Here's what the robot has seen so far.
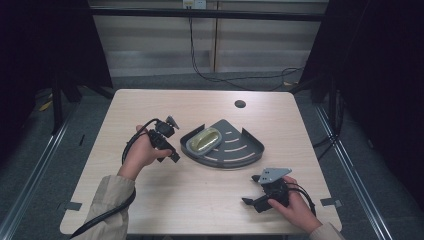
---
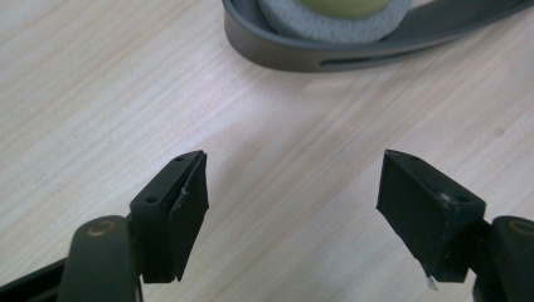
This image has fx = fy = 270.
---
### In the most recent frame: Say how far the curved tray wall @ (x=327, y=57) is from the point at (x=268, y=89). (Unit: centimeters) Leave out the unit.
4

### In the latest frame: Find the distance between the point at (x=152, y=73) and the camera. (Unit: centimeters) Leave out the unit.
15

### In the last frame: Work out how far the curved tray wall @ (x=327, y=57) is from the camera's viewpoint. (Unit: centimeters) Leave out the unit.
12

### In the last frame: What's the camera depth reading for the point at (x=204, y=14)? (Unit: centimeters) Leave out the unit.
15

